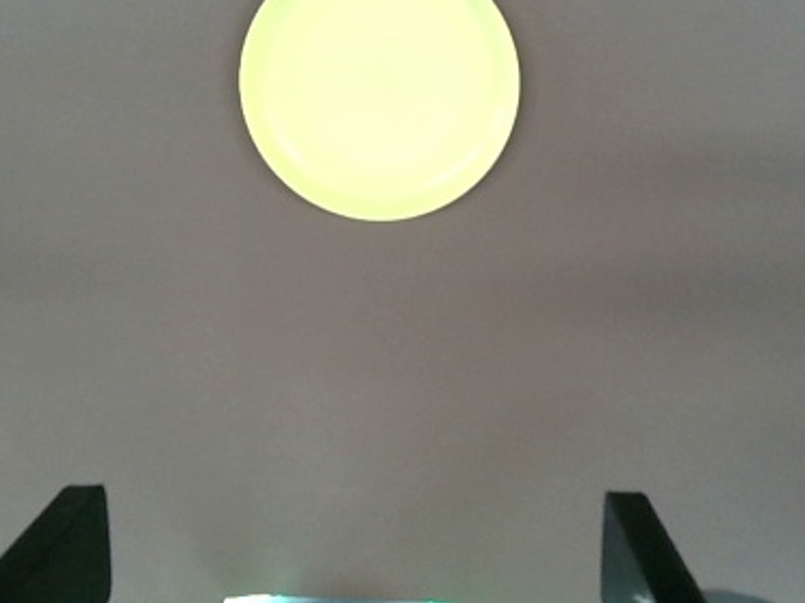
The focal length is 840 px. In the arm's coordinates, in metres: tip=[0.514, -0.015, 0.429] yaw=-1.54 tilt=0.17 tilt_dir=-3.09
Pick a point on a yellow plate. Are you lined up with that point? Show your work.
Yellow plate: at (378, 57)
Where the gripper would land: (394, 117)
Error right in the picture: about -0.010 m
Error up in the picture: about 0.041 m
Picture right, in the arm's axes = (cos(yaw), sin(yaw)) = (cos(-1.54), sin(-1.54)) = (0.031, -1.000)
Picture up, in the arm's axes = (-sin(yaw), cos(yaw)) = (1.000, 0.031)
Move = error right * picture right + error up * picture up = -0.010 * (0.031, -1.000) + 0.041 * (1.000, 0.031) = (0.041, 0.011) m
New position = tip + move = (0.514, -0.015) + (0.041, 0.011) = (0.555, -0.004) m
Distance to move = sqrt(0.041^2 + 0.011^2) = 0.042 m
Lined up (within 0.02 m)? 0.042 >= 0.02, so no
